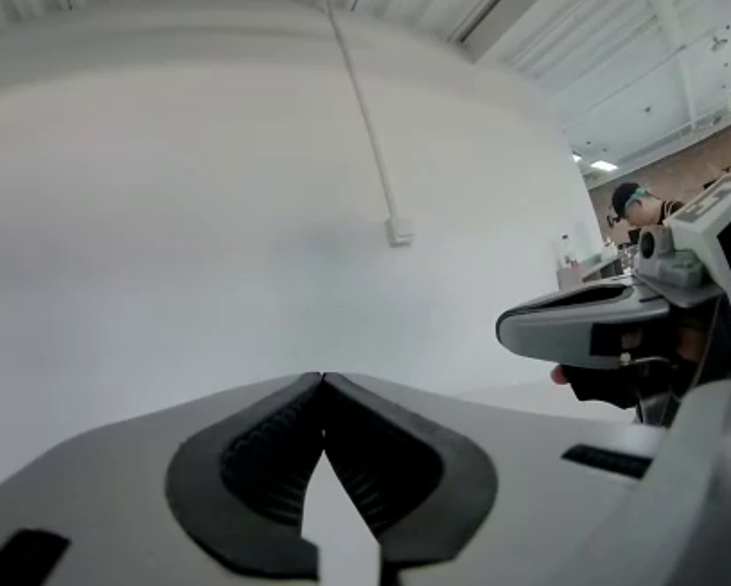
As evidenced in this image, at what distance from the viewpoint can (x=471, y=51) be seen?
52.40 inches

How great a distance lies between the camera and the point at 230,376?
65.5cm

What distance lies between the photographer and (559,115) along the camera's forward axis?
1752 mm

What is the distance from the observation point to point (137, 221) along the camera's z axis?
22.39 inches

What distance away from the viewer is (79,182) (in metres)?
0.486

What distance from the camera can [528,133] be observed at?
141.5cm

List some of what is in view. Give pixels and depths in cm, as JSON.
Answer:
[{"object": "white wall", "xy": [114, 196], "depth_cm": 53.8}]

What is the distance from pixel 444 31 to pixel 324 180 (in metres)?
1.495

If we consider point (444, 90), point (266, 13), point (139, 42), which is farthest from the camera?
point (444, 90)

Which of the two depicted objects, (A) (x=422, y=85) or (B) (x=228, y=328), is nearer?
(B) (x=228, y=328)

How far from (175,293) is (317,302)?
0.389 meters

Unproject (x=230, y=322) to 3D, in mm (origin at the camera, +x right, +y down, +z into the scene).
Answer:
(-350, 88, 668)

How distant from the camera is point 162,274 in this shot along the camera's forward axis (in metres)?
0.597

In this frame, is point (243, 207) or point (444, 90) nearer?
point (243, 207)

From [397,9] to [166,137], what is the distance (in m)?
1.449

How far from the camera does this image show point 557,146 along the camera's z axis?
62.02 inches

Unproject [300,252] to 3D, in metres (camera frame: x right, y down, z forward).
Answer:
(-0.187, -0.115, 0.765)

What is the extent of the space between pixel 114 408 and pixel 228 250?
0.530 m
